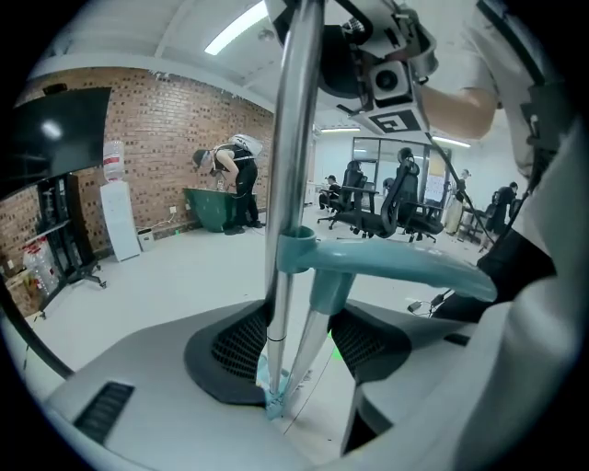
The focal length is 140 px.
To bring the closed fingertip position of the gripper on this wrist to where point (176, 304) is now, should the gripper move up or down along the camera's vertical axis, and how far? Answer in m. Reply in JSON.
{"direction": "down", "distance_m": 0.415}

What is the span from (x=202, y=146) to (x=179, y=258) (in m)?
1.729

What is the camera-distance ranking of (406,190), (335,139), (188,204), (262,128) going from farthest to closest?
(335,139)
(262,128)
(188,204)
(406,190)

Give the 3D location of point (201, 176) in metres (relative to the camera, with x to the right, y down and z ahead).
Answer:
(-1.500, -0.896, 1.863)

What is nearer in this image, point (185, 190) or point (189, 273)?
point (189, 273)

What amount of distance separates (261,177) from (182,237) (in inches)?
83.03

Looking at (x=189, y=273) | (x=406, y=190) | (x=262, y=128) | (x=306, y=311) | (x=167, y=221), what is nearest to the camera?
(x=306, y=311)

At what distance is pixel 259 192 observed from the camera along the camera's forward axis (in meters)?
3.095

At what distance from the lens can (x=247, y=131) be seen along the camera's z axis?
7.596 feet

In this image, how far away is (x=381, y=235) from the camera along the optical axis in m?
1.146

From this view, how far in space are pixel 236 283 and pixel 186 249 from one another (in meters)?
0.903

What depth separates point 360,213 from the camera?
1.202 metres

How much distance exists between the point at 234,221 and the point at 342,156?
16.173ft

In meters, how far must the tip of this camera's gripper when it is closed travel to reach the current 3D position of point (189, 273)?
1.294

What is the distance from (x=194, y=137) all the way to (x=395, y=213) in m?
2.783

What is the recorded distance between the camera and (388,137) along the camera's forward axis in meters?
3.841

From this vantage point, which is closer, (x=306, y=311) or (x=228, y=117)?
(x=306, y=311)

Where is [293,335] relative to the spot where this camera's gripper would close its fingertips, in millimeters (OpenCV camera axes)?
(-23, 480, 515)

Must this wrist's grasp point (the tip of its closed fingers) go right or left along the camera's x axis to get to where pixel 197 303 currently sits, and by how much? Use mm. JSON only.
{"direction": "left", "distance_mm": 644}

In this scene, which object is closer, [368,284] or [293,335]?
[293,335]

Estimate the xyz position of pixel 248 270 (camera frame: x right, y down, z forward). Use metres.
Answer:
(-0.400, 0.327, 1.127)

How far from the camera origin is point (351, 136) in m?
4.523

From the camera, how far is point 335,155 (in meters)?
5.020

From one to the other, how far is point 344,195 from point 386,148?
411.1 centimetres

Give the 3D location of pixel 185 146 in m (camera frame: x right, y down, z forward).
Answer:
(-1.602, -1.250, 1.505)

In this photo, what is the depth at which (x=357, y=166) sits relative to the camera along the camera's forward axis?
7.255ft

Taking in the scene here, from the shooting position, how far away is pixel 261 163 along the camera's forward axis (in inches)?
114.37
